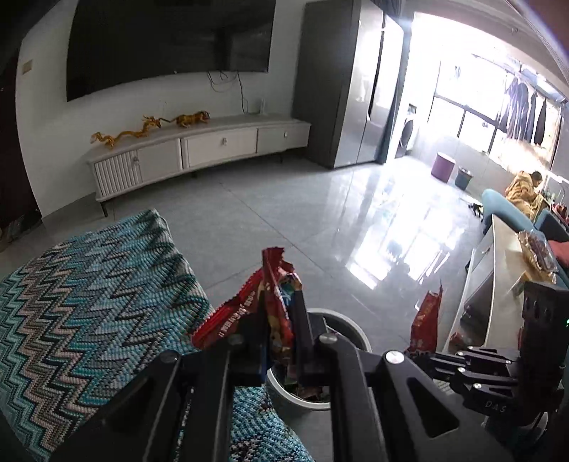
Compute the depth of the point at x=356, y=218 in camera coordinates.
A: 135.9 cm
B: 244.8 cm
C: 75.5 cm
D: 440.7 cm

A

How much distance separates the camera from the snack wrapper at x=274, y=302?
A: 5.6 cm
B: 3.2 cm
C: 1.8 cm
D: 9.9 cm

D

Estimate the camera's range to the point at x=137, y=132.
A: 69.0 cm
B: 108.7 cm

B

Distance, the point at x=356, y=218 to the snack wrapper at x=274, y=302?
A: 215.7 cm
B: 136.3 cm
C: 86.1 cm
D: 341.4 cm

B

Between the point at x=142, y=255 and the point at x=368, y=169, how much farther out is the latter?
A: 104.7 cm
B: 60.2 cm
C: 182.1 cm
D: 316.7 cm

C

